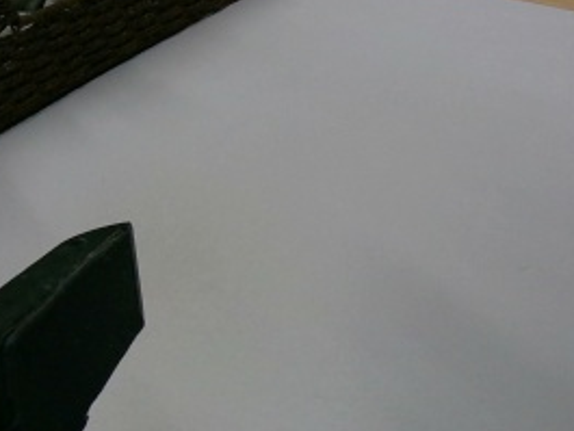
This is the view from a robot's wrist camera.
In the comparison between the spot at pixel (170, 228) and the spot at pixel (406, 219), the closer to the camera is the spot at pixel (406, 219).
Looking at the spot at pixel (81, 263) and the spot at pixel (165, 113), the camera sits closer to the spot at pixel (81, 263).
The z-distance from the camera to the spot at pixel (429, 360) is 19.5 centimeters.
